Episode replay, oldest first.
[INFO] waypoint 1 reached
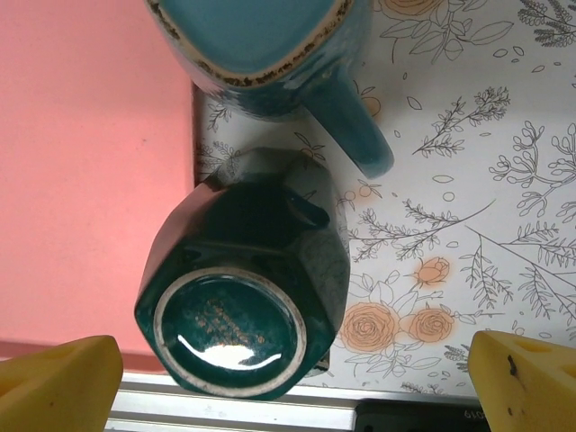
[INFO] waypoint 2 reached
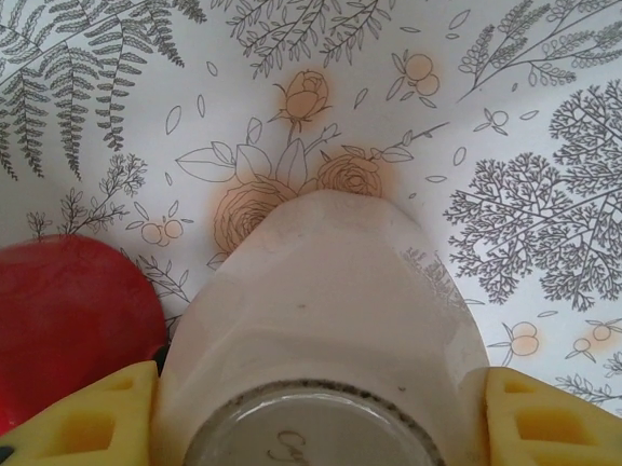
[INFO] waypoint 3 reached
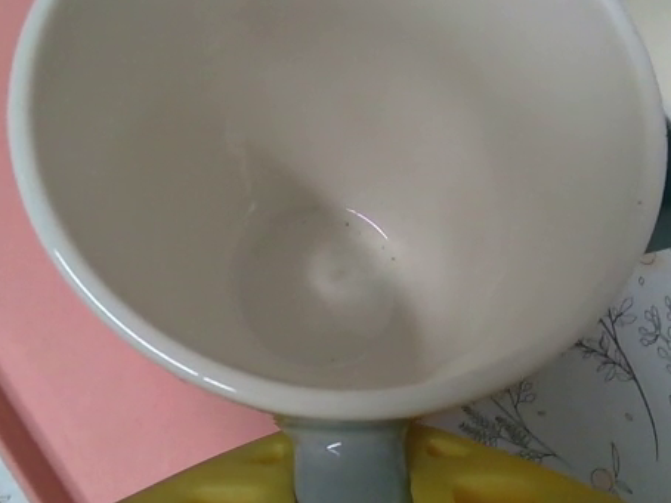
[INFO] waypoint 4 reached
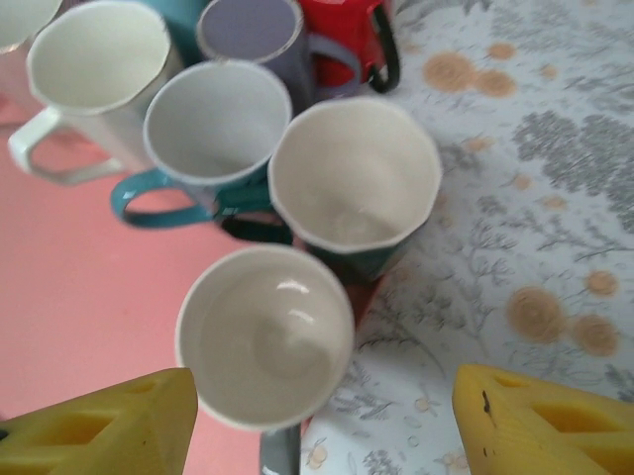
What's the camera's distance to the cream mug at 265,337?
Roughly 26.4 cm from the viewpoint.
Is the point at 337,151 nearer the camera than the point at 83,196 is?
Yep
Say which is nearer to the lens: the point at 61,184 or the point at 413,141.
Closer: the point at 413,141
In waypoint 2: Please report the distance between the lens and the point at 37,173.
About 18.7 cm from the camera.
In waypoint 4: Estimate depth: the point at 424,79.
It's about 34.5 cm away.
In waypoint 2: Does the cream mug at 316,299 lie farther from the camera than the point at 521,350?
Nope
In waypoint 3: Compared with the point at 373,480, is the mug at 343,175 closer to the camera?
Nope
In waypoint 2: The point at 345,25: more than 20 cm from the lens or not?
Nope
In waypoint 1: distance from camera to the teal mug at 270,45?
About 8.6 cm.
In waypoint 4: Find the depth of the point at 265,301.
I'd say 24.1 cm.
